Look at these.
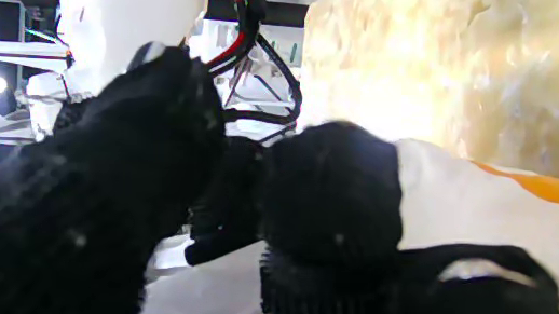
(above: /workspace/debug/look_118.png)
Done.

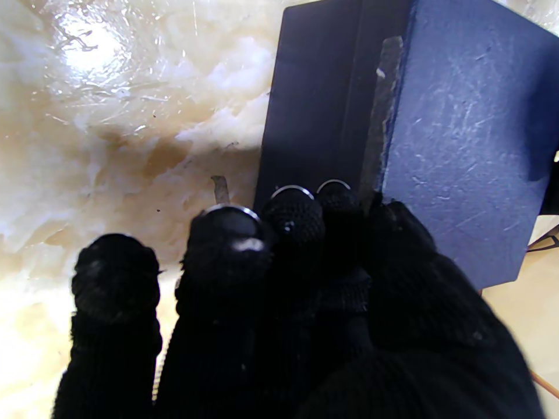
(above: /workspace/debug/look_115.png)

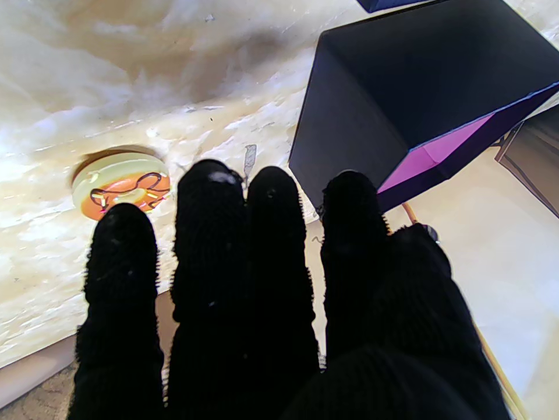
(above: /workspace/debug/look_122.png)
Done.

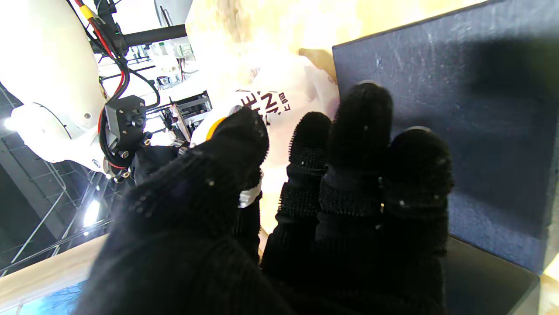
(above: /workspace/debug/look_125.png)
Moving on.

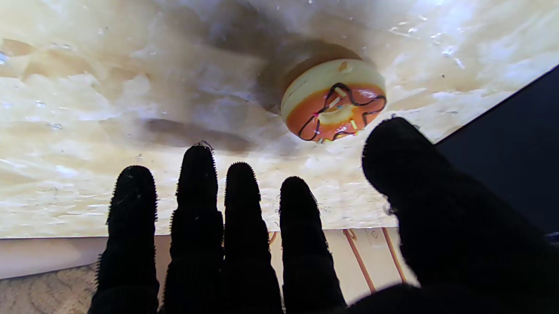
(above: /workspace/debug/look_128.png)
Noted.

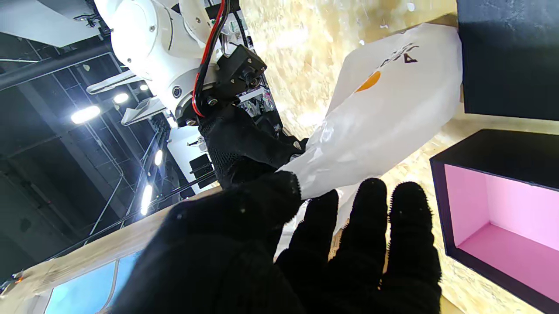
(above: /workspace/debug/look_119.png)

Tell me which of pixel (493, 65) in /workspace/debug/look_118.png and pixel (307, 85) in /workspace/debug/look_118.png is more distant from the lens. Pixel (307, 85) in /workspace/debug/look_118.png is the more distant one.
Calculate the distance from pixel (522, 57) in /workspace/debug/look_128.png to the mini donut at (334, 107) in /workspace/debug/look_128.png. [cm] Just about 10.2 cm.
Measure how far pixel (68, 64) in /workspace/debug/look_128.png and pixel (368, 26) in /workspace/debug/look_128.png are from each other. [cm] Looks like 11.9 cm.
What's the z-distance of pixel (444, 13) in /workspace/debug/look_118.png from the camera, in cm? The camera is 51.3 cm from pixel (444, 13) in /workspace/debug/look_118.png.
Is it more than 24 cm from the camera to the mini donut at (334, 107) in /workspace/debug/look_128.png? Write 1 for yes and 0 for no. 0
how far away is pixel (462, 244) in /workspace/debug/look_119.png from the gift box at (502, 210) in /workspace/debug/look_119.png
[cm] Just about 5.8 cm.
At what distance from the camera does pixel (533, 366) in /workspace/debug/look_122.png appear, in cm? Its depth is about 45.5 cm.
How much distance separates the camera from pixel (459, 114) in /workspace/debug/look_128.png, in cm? It's 17.1 cm away.
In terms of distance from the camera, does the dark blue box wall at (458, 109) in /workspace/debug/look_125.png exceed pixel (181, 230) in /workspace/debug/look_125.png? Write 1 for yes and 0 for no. 1
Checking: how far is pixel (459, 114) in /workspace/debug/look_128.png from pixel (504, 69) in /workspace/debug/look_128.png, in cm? 3.8 cm
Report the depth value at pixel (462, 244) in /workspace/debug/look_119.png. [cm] 27.4 cm, roughly.
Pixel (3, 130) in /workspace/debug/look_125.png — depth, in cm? The camera is 330.5 cm from pixel (3, 130) in /workspace/debug/look_125.png.
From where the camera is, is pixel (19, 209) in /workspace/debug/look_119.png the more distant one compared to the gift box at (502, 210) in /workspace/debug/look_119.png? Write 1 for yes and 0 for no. 1
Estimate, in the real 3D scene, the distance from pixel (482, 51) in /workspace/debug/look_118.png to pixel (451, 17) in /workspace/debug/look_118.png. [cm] 6.0 cm or so.
